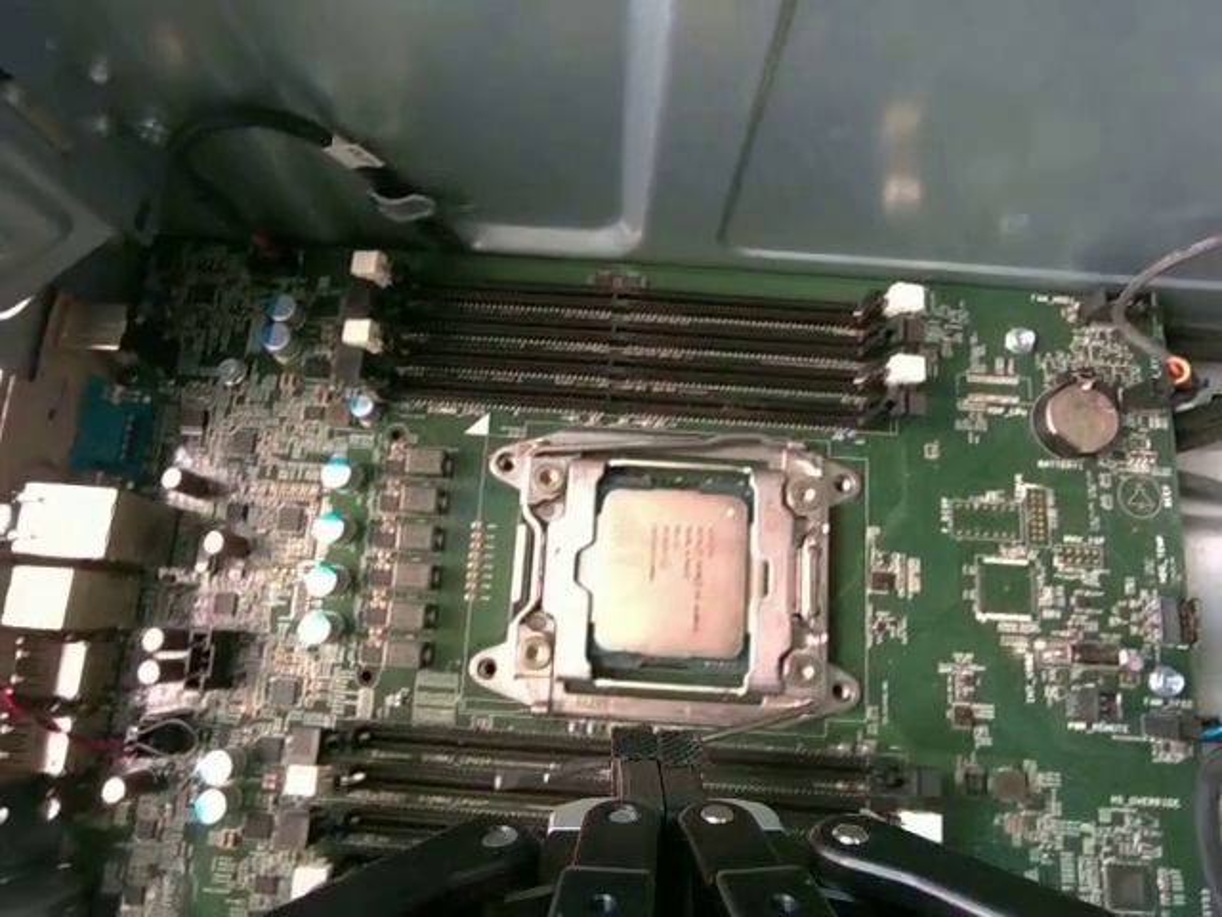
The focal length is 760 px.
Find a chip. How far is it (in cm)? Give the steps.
Position in the image: (663, 564)
Endpoints: (579, 574), (747, 574)
Apparent size = 747 - 579 = 168 px
Physical size: about 4.4 cm
Depth = focal length * physical size / apparent size = 760 * 4.4 / 168 = 19.9 cm
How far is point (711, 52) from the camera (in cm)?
14.3
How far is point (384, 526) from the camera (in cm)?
20.8
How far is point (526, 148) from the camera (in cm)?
18.3
